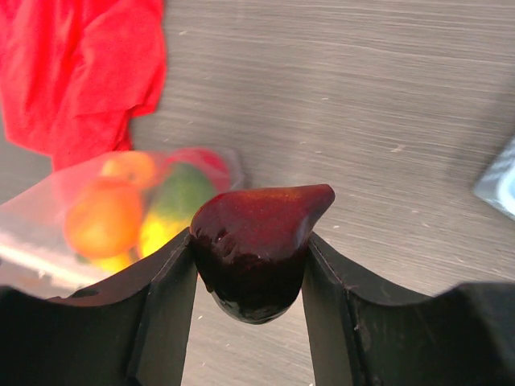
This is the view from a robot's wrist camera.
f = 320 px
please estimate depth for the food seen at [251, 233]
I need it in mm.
About 114 millimeters
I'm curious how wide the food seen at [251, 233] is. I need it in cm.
About 4.6 centimeters
